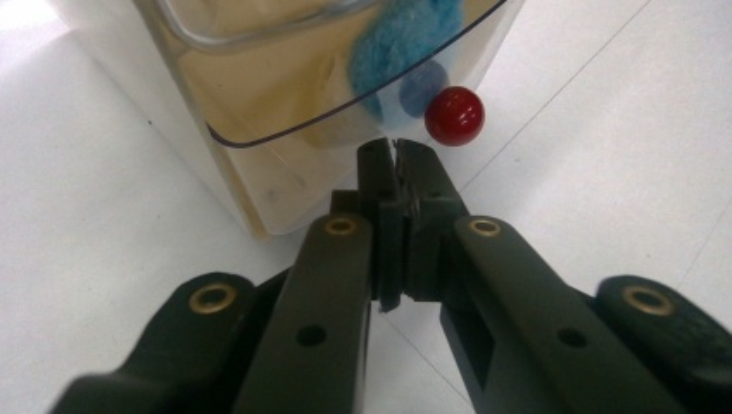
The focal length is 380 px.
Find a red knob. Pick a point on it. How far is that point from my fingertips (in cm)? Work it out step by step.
Where the fingertips would meet: pixel (382, 190), depth ~ 10.8 cm
Red knob: pixel (454, 114), depth ~ 10.6 cm
Ahead = object depth - fingertip depth = 10.6 - 10.8 = -0.2 cm
Right of the fingertips ~ 2.0 cm
Down from the fingertips ~ -2.2 cm
Distance = sqrt(ahead**2 + right**2 + down**2) = sqrt((-0.2)**2 + 2.0**2 + (-2.2)**2) = 3.0 cm
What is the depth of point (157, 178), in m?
0.153
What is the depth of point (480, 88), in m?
0.184
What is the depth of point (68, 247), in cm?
13.9
